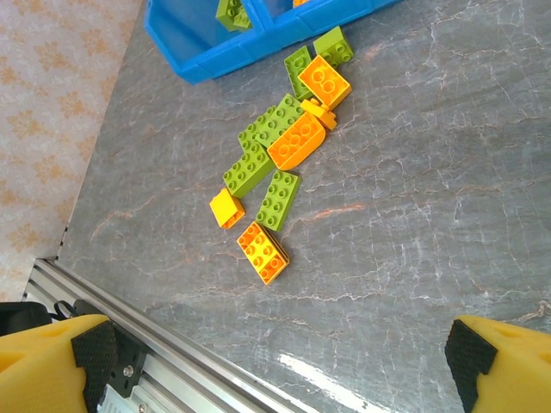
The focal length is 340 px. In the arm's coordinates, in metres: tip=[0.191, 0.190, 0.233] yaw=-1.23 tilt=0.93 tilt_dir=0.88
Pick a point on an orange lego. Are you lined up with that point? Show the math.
Orange lego: pixel (320, 77)
Spot straight below the gripper: (437, 316)
Error right in the picture ≈ -0.077 m
Error up in the picture ≈ 0.237 m
Picture right, in the arm's axes = (cos(yaw), sin(yaw)) = (cos(-1.23), sin(-1.23)) = (0.334, -0.942)
Picture up, in the arm's axes = (-sin(yaw), cos(yaw)) = (0.942, 0.334)
Move = error right × picture right + error up × picture up = -0.077 × (0.334, -0.942) + 0.237 × (0.942, 0.334) = (0.198, 0.152) m
Goal = tip + move = (0.191, 0.190) + (0.198, 0.152) = (0.389, 0.342) m
Distance to move = √(0.198² + 0.152²) = 0.250 m
Lined up (within 0.02 m)? 0.250 ≥ 0.02, so no
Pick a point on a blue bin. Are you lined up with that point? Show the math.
Blue bin: pixel (217, 47)
Spot straight below the gripper: (437, 316)
Error right in the picture ≈ -0.200 m
Error up in the picture ≈ 0.315 m
Picture right, in the arm's axes = (cos(yaw), sin(yaw)) = (cos(-1.23), sin(-1.23)) = (0.334, -0.942)
Picture up, in the arm's axes = (-sin(yaw), cos(yaw)) = (0.942, 0.334)
Move = error right × picture right + error up × picture up = -0.200 × (0.334, -0.942) + 0.315 × (0.942, 0.334) = (0.230, 0.294) m
Goal = tip + move = (0.191, 0.190) + (0.230, 0.294) = (0.421, 0.484) m
Distance to move = √(0.230² + 0.294²) = 0.373 m
Lined up (within 0.02 m)? 0.373 ≥ 0.02, so no
